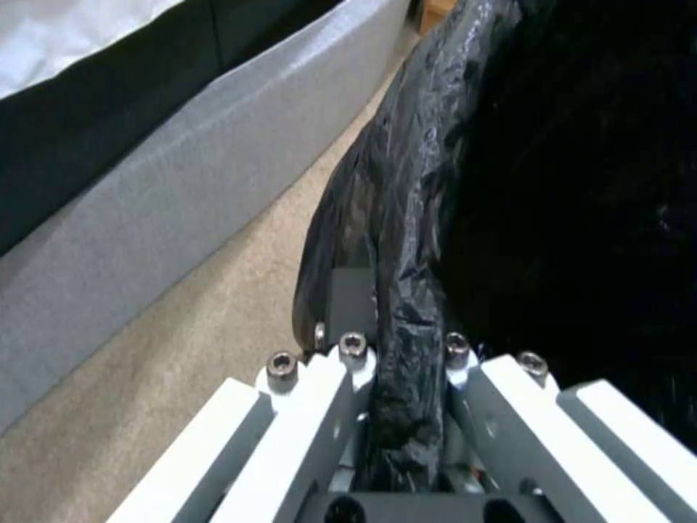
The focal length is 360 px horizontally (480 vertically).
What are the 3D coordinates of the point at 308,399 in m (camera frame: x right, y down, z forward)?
(-0.009, 0.023, 0.079)

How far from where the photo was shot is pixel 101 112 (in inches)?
12.29

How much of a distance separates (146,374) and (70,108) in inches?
10.30

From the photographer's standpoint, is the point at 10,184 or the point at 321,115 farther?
the point at 321,115

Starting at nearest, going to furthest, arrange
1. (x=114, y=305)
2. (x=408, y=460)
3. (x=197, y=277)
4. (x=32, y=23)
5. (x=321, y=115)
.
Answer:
(x=408, y=460) < (x=32, y=23) < (x=114, y=305) < (x=197, y=277) < (x=321, y=115)

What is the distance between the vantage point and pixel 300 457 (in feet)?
0.220

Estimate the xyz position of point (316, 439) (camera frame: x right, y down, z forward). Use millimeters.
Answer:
(-7, 27, 73)

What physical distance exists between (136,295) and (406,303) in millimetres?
468

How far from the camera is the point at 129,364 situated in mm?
453

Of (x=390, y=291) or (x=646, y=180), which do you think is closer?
(x=390, y=291)

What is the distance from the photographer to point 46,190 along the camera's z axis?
29.8cm

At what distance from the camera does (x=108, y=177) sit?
354 mm

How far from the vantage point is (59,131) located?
28.5cm

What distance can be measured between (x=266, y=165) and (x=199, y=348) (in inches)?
8.93

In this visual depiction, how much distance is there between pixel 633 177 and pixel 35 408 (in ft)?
1.927

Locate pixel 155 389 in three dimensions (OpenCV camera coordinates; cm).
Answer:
(-24.2, 12.0, 44.1)

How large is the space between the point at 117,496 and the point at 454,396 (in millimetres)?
433

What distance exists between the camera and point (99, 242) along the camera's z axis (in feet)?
1.248

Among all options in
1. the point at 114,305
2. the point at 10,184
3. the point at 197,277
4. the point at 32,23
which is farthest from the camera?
the point at 197,277

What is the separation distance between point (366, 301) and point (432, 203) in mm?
29

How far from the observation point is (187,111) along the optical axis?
16.26 inches

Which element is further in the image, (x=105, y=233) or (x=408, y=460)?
(x=105, y=233)

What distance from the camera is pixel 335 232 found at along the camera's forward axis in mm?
143
